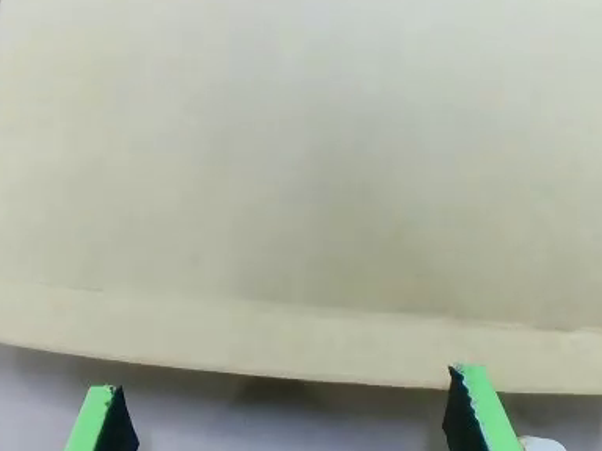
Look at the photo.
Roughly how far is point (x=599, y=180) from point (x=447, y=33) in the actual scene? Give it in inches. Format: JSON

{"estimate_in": 2.5}

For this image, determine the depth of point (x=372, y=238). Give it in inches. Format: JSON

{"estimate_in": 6.2}

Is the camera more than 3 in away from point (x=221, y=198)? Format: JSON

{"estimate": true}

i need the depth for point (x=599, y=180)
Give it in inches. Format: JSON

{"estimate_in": 6.1}

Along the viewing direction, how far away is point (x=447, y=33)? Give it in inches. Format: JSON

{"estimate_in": 6.3}

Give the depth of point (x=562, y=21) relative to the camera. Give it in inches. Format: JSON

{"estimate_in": 6.4}

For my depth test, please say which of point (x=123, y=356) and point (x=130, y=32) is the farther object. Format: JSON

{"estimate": "point (x=130, y=32)"}

